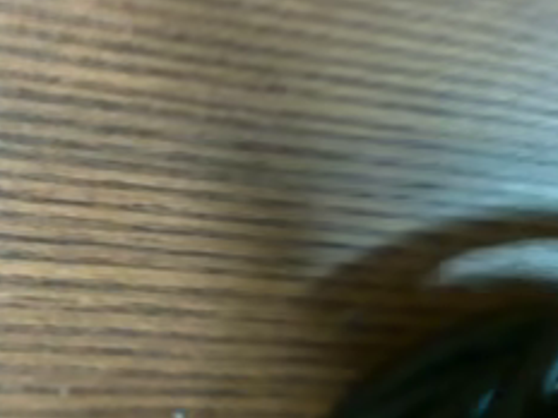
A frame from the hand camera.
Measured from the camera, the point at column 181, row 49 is 95 millimeters away.
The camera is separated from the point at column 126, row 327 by 98 millimeters.
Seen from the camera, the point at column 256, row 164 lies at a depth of 100 millimeters.
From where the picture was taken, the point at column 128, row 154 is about 95 millimeters away.
